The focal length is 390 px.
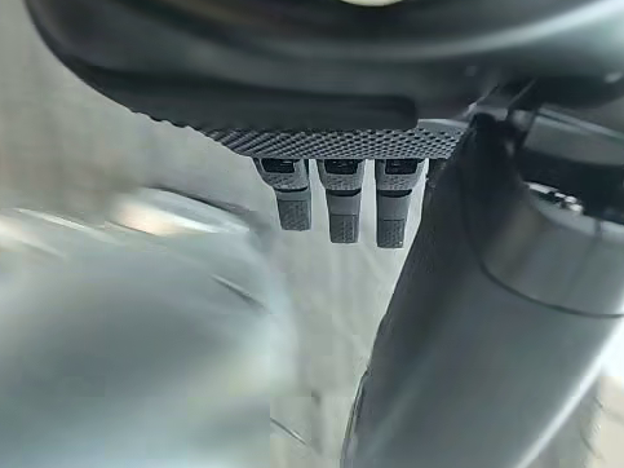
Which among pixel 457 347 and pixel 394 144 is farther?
pixel 394 144

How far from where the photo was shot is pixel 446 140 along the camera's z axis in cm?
8.1

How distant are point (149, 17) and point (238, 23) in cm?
1.0

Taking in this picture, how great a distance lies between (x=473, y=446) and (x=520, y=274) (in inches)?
1.66

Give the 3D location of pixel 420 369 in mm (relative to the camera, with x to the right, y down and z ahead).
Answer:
(20, 25, 72)

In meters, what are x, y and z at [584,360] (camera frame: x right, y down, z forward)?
(0.044, 0.021, 0.059)

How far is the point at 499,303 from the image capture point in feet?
0.191

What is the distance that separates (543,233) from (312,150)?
61 mm

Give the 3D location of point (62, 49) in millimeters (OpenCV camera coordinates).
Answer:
(-33, -25, 58)

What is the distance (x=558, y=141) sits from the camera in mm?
52

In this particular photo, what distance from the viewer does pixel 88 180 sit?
63.4cm

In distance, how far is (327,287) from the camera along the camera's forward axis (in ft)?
2.460

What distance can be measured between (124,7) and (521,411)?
0.283 ft

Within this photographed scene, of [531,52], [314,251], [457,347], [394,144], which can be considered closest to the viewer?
[531,52]

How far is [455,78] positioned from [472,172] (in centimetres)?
1.6

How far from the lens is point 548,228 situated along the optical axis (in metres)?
0.050

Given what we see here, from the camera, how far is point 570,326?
56 millimetres

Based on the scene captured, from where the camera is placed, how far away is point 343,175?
0.472ft

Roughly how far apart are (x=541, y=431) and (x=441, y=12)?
0.241ft

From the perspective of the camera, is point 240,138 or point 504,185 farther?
point 240,138

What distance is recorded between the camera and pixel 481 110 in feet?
0.187

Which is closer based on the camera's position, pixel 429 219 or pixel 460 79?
pixel 460 79

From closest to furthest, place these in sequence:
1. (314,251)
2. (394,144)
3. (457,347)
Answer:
(457,347) < (394,144) < (314,251)
